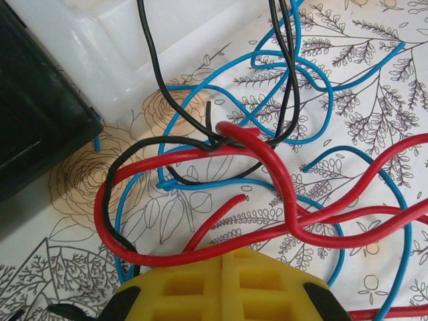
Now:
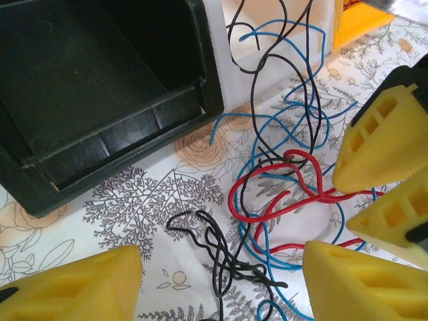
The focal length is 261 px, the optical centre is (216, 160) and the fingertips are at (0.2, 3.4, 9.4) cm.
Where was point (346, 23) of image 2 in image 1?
out of view
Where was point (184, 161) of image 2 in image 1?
[68, 219]
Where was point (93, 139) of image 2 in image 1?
out of view
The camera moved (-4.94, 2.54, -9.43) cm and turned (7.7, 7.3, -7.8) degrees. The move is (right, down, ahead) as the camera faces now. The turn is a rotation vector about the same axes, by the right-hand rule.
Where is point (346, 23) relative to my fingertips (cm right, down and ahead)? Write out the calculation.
In image 1: out of view, so can't triangulate
Depth by eye ≈ 22.4 cm
Right of the camera ≈ 11.3 cm
Down from the camera ≈ -11.9 cm
From the fingertips = (right, down, depth) - fingertips = (11.3, -11.9, 22.4) - (0.2, 3.4, 9.4) = (11.1, -15.3, 13.0) cm
Between the fingers? no
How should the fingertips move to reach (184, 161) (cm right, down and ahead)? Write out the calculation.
In image 1: (68, 219)
Lens distortion: small
With the camera's turn undone = (68, 219) rotated by (-7.7, -7.3, 7.8) degrees = (3, 238)
Disparity in x = 3 - 184 = -181 px
Pixels from centre = 3 - 216 = -213 px
Depth = (focal length * move right - pixels from centre * move ahead) / disparity = (261 * (-4.94) - (-213) * (-9.43)) / (-181) = (-1289.34 - 2008.59) / (-181) = -3297.93 / (-181) = 18.2 cm
Right of the camera = (x - centre x) * depth / focal length = (184 - 216) * 18.2 / 261 = -2.2 cm
Down from the camera = (y - centre y) * depth / focal length = (161 - 160) * 18.2 / 261 = 0.1 cm
From the fingertips = (right, down, depth) - fingertips = (-2.2, 0.1, 18.2) - (0.2, 3.4, 9.4) = (-2.4, -3.3, 8.8) cm
Between the fingers? no
